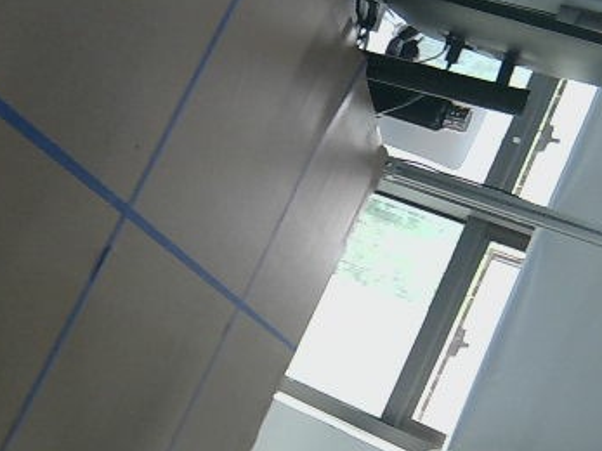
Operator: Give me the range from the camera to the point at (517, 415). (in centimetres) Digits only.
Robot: 191.3
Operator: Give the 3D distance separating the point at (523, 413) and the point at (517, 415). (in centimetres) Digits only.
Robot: 1.2
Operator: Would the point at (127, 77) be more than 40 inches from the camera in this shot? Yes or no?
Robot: No.
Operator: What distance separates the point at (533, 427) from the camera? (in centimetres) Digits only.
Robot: 190.1
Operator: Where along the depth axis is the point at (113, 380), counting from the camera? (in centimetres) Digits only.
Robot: 79.5
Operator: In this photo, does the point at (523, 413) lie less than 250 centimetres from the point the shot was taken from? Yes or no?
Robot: Yes.
